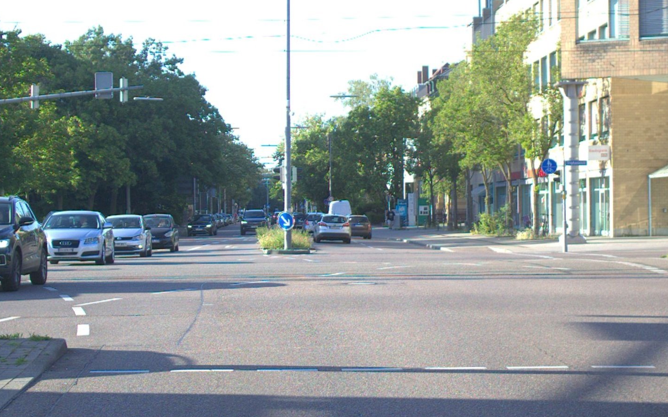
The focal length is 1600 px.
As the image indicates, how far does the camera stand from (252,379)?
1281 centimetres

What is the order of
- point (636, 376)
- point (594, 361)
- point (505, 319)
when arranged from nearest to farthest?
1. point (636, 376)
2. point (594, 361)
3. point (505, 319)

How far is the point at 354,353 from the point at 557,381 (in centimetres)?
260

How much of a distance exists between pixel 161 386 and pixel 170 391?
30 centimetres

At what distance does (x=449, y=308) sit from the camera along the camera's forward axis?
19.8m

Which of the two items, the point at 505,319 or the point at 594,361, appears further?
the point at 505,319

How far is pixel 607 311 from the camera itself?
64.1 ft

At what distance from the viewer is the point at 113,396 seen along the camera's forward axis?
11.8m

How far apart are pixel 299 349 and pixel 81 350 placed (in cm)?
210

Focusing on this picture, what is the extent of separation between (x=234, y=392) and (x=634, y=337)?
5607mm

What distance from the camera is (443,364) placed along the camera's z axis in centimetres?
1399

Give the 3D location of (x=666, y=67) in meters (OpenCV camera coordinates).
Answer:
(13.62, -5.73, 65.57)

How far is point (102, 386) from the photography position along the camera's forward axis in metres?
12.4

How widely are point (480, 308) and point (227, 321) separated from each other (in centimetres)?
326

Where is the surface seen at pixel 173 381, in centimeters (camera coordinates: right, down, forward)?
(-130, 139, 1291)

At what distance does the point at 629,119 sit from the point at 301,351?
2493 inches

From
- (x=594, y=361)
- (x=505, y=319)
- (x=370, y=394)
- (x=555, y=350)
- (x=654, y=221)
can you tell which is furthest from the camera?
(x=654, y=221)

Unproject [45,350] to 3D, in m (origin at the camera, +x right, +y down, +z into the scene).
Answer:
(-2.62, 1.28, 14.45)

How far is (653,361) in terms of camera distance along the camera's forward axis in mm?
14057

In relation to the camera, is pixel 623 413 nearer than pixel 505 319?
Yes

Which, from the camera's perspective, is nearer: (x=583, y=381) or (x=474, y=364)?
(x=583, y=381)

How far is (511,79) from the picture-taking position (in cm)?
7681

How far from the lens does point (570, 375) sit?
1304 centimetres
